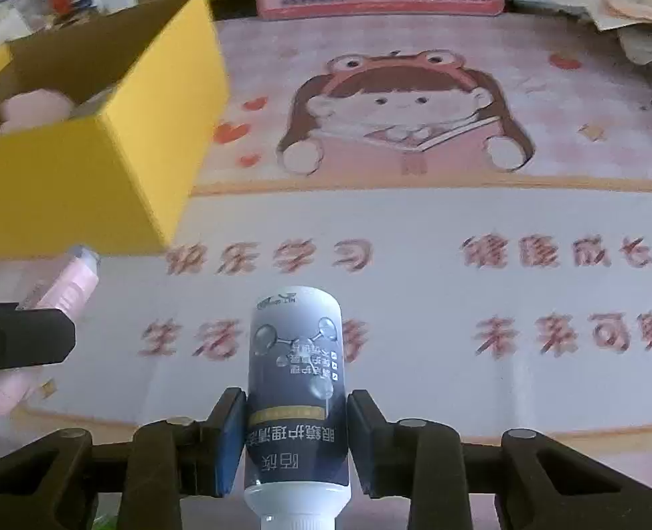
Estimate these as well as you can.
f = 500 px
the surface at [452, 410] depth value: 24.4 centimeters.
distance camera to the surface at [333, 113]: 42.9 centimeters.
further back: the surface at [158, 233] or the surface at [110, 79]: The surface at [110, 79].
